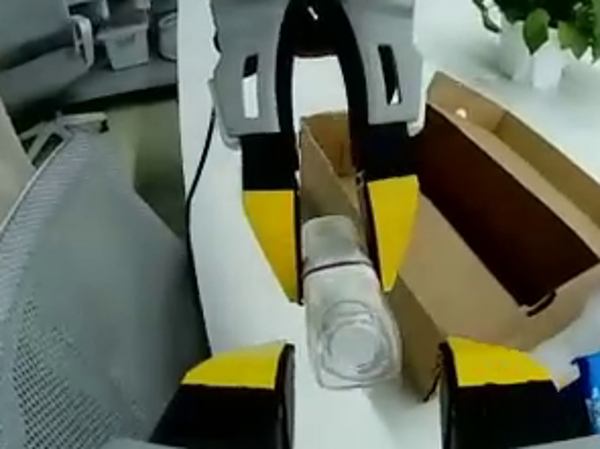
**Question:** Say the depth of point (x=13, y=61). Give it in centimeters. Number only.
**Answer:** 167.6

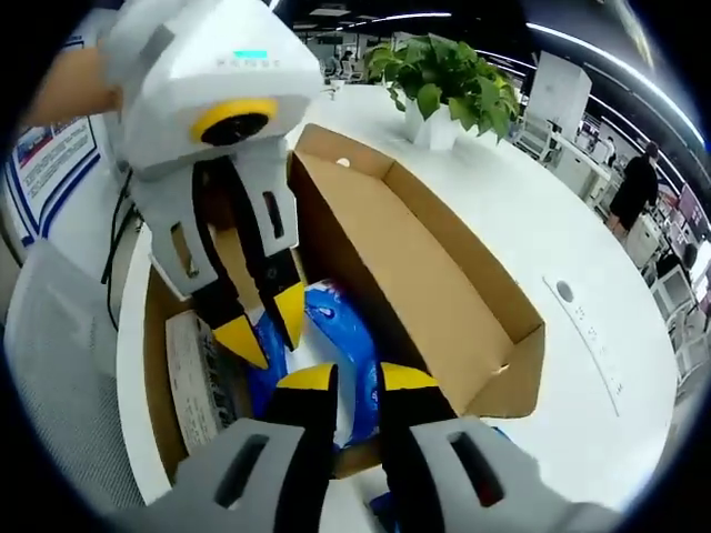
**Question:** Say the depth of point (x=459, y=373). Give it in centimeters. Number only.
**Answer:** 11.1

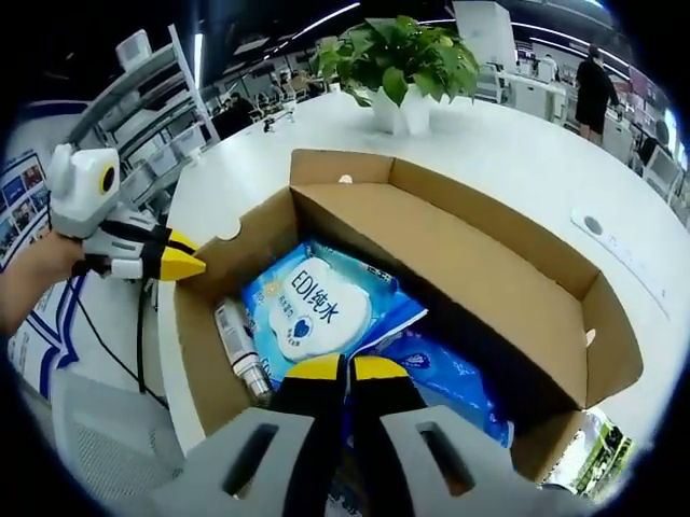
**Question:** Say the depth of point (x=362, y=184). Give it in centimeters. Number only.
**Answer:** 27.2

